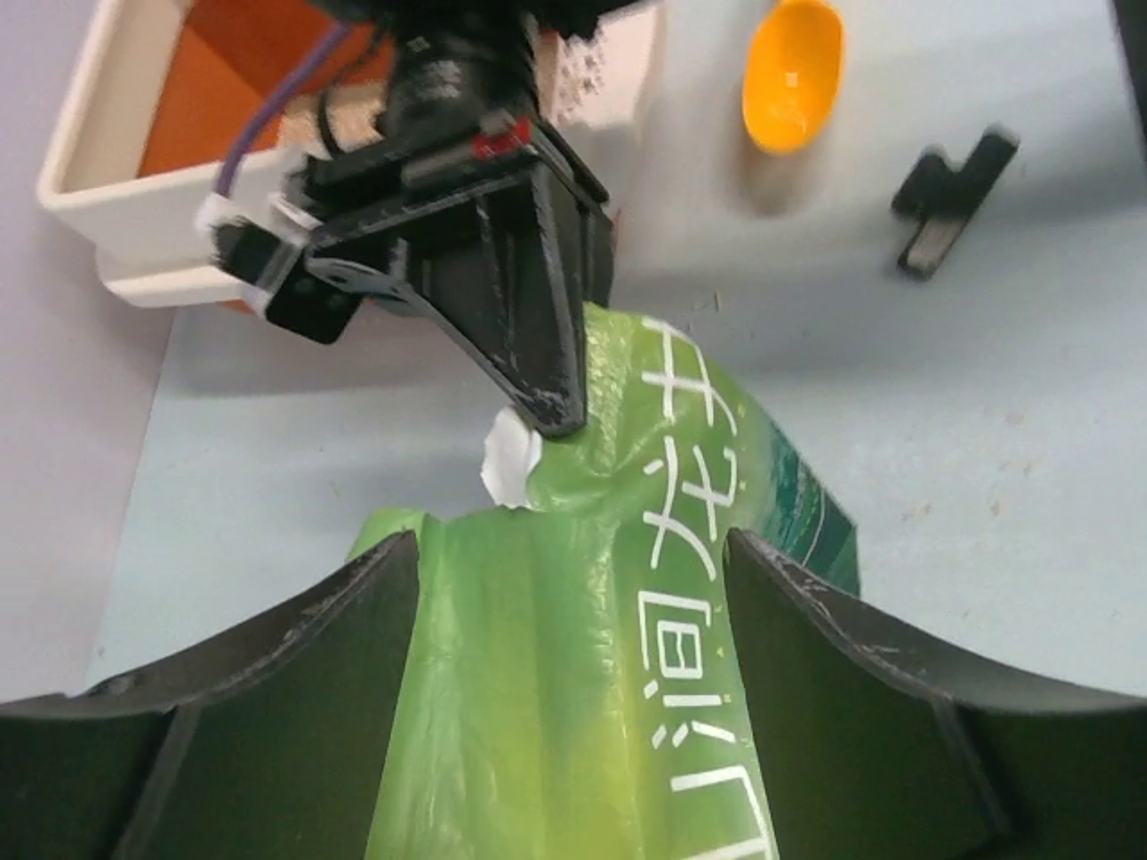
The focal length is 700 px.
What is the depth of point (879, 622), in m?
0.091
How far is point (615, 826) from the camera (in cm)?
17.5
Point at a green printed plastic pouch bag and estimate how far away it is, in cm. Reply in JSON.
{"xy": [570, 724], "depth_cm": 18.5}
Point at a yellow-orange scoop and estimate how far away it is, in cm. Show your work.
Position in the image: (794, 70)
Edge pixels: (746, 69), (840, 83)
Apparent size = sqrt((840 - 746)^2 + (83 - 69)^2) = 95 px
Physical size: about 5.7 cm
Distance from the camera = focal length * physical size / apparent size = 700 * 5.7 / 95 = 42.0 cm
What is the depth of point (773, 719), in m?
0.108
